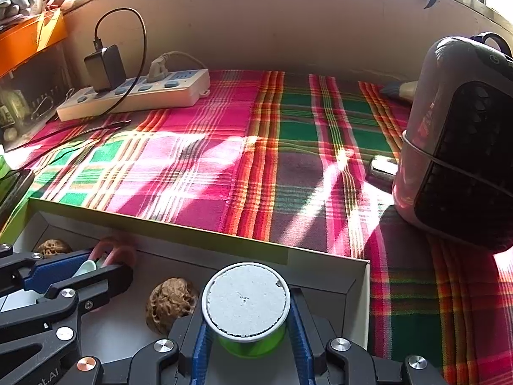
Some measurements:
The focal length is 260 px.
Input: Measured side to side, is the green-based white spool larger than 2 in? Answer in JSON.
Output: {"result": false}
Input: Estimate how far the green-based white spool at <246, 298> lies from the pink clip at <122, 252> in the physical scene. Report lengths in inches. Answer in JSON.
Output: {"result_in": 3.3}
